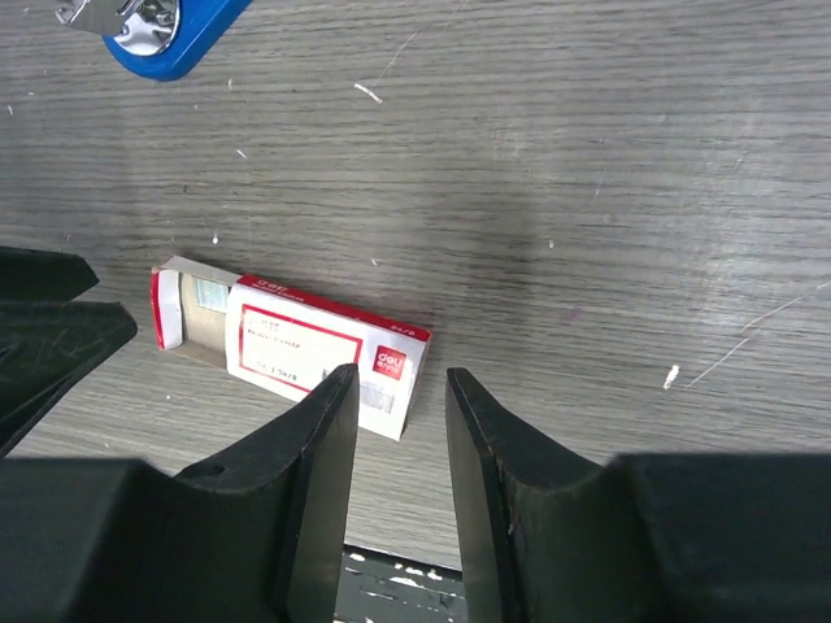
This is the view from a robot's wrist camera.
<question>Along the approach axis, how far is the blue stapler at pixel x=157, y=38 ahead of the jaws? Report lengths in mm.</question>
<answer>I'd say 81 millimeters.</answer>
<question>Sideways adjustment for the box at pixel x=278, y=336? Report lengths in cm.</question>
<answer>It's 4.2 centimeters to the left.</answer>
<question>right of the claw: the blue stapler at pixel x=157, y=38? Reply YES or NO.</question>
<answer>NO</answer>
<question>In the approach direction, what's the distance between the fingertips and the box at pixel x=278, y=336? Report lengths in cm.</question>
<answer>I'd say 2.3 centimeters.</answer>
